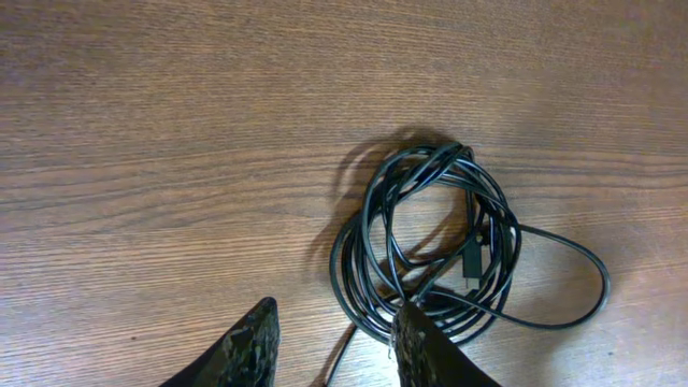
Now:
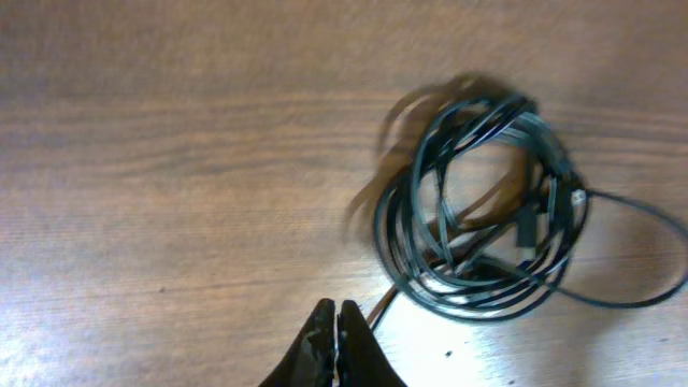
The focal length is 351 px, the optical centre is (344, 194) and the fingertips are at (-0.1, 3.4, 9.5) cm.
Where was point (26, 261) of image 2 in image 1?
[0, 318]
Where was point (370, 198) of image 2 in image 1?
[327, 240]
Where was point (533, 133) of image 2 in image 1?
[470, 175]
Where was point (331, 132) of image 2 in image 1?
[288, 183]
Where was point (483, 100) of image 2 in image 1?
[422, 150]
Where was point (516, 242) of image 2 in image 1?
[463, 273]
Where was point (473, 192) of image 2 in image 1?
[422, 230]
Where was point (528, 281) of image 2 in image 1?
[475, 308]
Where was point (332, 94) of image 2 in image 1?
[288, 149]
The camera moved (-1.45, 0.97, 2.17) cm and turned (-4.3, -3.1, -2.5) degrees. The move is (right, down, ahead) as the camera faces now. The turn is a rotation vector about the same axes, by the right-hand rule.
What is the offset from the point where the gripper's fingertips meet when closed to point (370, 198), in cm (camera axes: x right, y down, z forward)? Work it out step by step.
Match in image 1: (327, 240)
Lens distortion: small
Corrected for the turn = (327, 240) rotated by (4.3, 3.1, 2.5) degrees = (345, 213)
Shift in x = 345 - 370 = -25 px
Pixels from centre = 345 - 344 = 1 px
Depth = (focal length * move right - pixels from centre * move ahead) / shift = (351 * (-1.45) - 1 * 2.17) / (-25) = (-508.95 - 2.17) / (-25) = -511.12 / (-25) = 20.4 cm
Right of the camera = (x - centre x) * depth / focal length = (370 - 344) * 20.4 / 351 = 1.5 cm
Down from the camera = (y - centre y) * depth / focal length = (198 - 194) * 20.4 / 351 = 0.2 cm
From the fingertips = (right, down, depth) - fingertips = (1.5, 0.2, 20.4) - (-0.1, 3.4, 9.5) = (1.6, -3.2, 10.9) cm
If I closed now, would that point be between the fingertips? no
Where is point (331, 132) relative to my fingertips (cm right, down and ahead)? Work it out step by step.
Match in image 1: (288, 183)
Lens distortion: small
Corrected for the turn = (288, 183) rotated by (4.3, 3.1, 2.5) degrees = (308, 155)
Shift in x = 308 - 331 = -23 px
Pixels from centre = 308 - 344 = -36 px
Depth = (focal length * move right - pixels from centre * move ahead) / shift = (351 * (-1.45) - (-36) * 2.17) / (-23) = (-508.95 - (-78.12)) / (-23) = -430.83 / (-23) = 18.7 cm
Right of the camera = (x - centre x) * depth / focal length = (331 - 344) * 18.7 / 351 = -0.7 cm
Down from the camera = (y - centre y) * depth / focal length = (132 - 194) * 18.7 / 351 = -3.3 cm
From the fingertips = (right, down, depth) - fingertips = (-0.7, -3.3, 18.7) - (-0.1, 3.4, 9.5) = (-0.6, -6.7, 9.2) cm
If I closed now, would that point be between the fingertips? no
